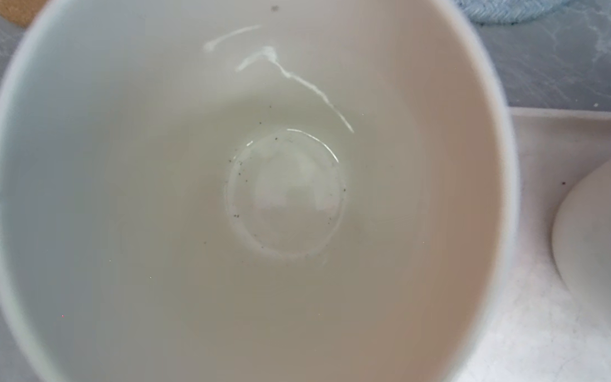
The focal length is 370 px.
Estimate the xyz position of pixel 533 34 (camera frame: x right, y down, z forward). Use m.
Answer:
(0.098, -0.063, 0.163)

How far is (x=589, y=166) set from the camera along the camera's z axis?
15.7 cm

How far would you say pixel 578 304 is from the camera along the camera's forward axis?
0.157 metres

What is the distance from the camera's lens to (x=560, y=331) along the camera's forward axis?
0.516ft

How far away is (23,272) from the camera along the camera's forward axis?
0.193ft

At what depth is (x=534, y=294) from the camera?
0.517ft

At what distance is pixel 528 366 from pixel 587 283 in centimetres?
4.5

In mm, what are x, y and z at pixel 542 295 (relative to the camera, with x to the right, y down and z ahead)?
(97, 40, 158)

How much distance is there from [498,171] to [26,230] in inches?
2.99

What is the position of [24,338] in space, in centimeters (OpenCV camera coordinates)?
(-4.3, 2.1, 5.6)

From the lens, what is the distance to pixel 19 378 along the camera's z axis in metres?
0.165

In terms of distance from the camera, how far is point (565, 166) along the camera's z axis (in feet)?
0.518

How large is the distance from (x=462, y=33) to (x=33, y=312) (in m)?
0.078

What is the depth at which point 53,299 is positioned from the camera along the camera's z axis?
2.45 inches

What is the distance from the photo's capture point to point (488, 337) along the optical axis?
0.158 metres
